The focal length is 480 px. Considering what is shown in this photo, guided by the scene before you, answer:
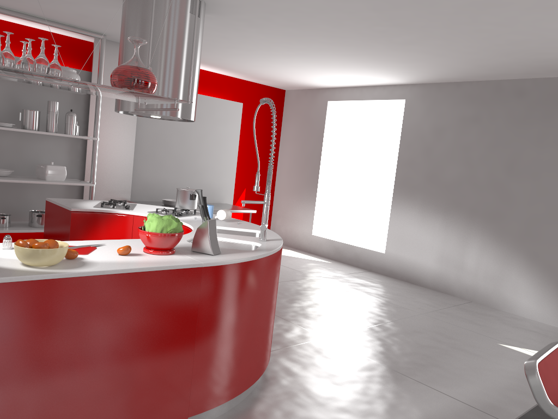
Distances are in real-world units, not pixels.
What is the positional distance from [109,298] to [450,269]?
485cm

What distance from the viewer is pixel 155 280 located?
2.16 meters

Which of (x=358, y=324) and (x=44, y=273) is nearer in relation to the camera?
(x=44, y=273)

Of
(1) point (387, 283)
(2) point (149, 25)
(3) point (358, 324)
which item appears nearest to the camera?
(2) point (149, 25)

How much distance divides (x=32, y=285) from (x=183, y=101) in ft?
3.29

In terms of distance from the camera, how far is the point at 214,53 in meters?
5.83

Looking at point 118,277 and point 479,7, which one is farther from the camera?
point 479,7

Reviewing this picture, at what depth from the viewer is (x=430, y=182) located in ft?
20.3

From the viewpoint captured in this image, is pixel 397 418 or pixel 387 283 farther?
pixel 387 283

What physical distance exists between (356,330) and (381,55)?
2.79 meters

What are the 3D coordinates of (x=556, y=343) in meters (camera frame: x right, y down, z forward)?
(1.01, 0.49, 1.76)

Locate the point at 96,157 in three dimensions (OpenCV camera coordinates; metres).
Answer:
(-2.11, -0.60, 5.58)

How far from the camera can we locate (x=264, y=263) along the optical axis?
2.73 meters

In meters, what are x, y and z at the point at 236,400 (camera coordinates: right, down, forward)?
(-0.24, 1.09, 2.75)

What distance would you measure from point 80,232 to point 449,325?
3.48 metres

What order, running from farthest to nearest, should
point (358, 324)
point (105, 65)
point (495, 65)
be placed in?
point (105, 65), point (495, 65), point (358, 324)

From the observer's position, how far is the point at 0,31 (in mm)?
5316

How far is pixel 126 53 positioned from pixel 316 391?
2798 mm

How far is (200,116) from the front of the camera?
22.4 feet

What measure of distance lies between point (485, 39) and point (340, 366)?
292 cm

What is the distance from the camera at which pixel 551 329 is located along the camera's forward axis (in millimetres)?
4975

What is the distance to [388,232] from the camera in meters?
6.63

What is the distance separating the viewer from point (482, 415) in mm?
2955
